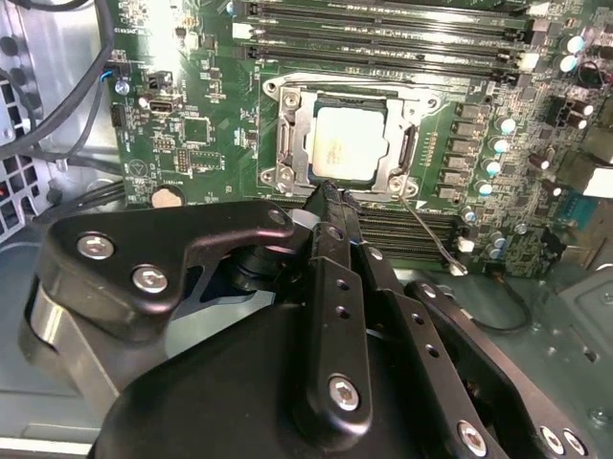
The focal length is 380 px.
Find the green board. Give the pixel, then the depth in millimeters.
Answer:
(211, 86), 220 millimeters

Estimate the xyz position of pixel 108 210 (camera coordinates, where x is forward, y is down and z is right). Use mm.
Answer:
(277, -12, -144)

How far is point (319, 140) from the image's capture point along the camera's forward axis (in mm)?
225

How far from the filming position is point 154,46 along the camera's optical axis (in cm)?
21.0

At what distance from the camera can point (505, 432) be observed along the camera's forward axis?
82 mm

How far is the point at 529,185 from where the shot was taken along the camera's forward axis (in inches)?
9.63

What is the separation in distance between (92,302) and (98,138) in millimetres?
224

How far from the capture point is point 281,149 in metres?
0.231

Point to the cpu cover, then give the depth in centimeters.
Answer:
(295, 144), 22.8 centimeters

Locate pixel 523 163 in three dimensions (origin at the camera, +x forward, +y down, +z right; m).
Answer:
(0.237, -0.040, 0.138)

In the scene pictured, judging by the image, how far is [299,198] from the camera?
252 mm

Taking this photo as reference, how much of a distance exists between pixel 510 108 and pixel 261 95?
0.145 meters

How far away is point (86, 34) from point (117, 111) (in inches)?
1.85

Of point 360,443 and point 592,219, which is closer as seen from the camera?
point 360,443

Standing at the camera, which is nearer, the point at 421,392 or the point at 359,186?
the point at 421,392

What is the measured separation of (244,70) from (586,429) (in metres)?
0.255

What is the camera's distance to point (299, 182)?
0.241m

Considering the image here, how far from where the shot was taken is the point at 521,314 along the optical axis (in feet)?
0.805

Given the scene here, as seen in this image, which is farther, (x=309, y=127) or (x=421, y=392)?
(x=309, y=127)

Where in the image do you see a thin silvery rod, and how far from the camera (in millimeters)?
[431, 232], 258 millimeters

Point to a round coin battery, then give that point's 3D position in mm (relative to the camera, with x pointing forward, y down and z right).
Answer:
[170, 197], at (250, -20, -89)
